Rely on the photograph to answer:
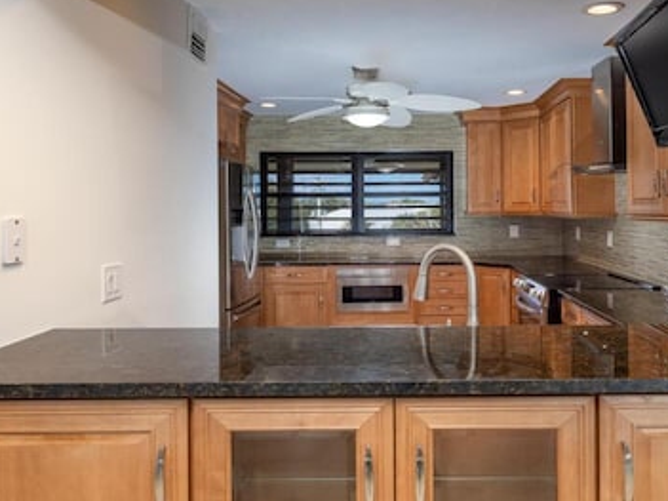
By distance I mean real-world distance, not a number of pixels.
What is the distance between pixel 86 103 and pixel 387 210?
4.14 metres

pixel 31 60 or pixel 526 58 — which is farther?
pixel 526 58

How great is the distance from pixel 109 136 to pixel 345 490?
1421mm

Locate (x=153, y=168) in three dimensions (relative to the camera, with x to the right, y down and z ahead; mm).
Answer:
(-696, -322, 2440)

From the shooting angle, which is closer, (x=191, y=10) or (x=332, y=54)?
(x=191, y=10)

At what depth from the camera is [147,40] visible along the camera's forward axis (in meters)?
2.38

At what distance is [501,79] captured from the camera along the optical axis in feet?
13.8

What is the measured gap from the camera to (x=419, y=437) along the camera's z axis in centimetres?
122

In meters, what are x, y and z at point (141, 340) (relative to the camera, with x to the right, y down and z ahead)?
(-0.50, 0.24, 1.67)

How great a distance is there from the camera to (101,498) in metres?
1.29

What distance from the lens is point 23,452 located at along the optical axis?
130cm

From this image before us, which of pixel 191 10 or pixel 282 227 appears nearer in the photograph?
pixel 191 10

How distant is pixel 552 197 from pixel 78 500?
3.99 meters

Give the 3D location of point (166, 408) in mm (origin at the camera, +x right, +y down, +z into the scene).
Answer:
(-332, 317, 1263)

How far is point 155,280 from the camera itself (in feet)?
8.01

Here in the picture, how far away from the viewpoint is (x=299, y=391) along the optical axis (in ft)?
4.01

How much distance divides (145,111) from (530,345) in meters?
1.67

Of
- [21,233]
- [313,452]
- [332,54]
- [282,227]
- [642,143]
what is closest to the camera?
[313,452]

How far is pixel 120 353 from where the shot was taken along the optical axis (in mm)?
1514

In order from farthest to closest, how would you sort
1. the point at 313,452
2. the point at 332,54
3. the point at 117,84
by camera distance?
the point at 332,54, the point at 117,84, the point at 313,452

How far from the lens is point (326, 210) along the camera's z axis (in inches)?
234

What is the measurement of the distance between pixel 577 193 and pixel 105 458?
140 inches

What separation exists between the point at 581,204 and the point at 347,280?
2.15 metres
